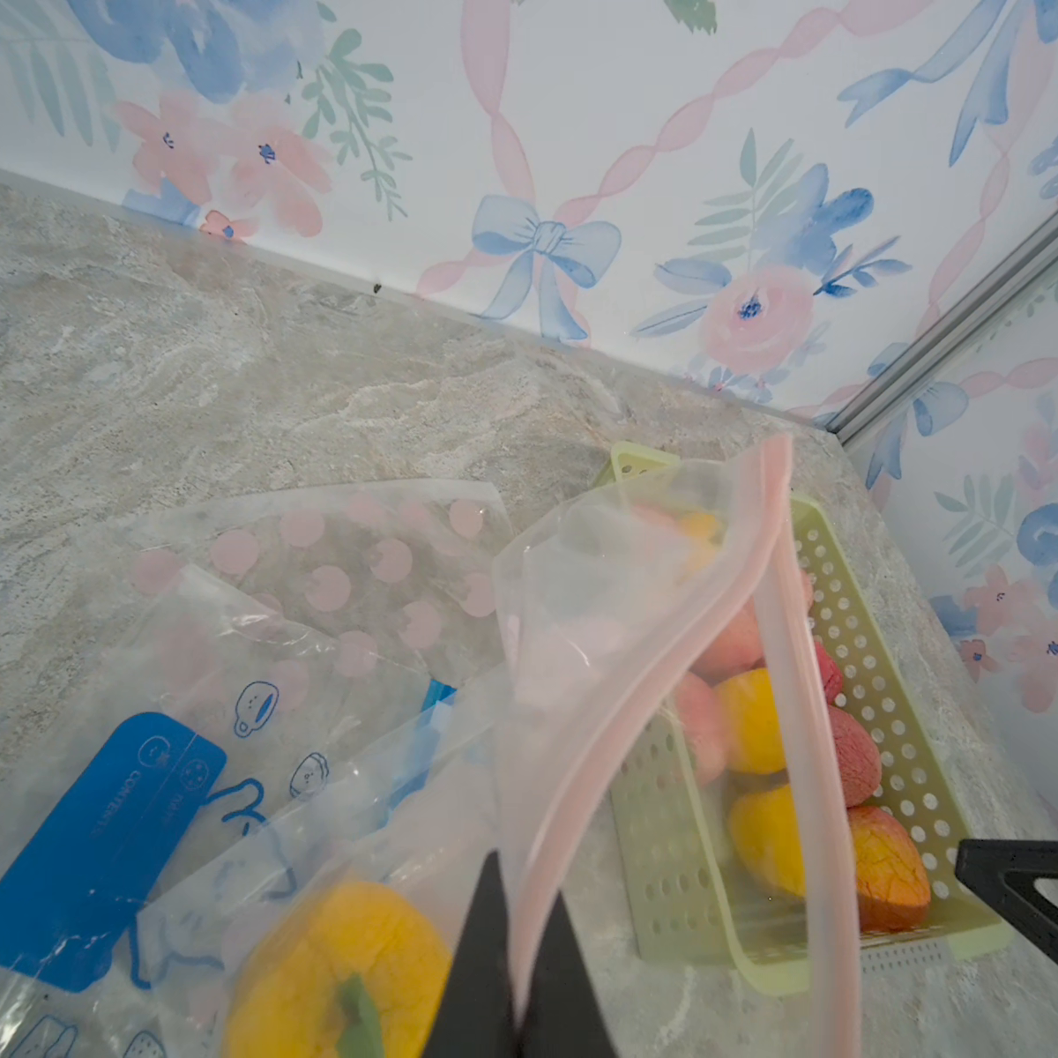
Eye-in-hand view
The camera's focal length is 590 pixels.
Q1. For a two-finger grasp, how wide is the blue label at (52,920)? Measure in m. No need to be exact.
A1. roughly 0.05 m

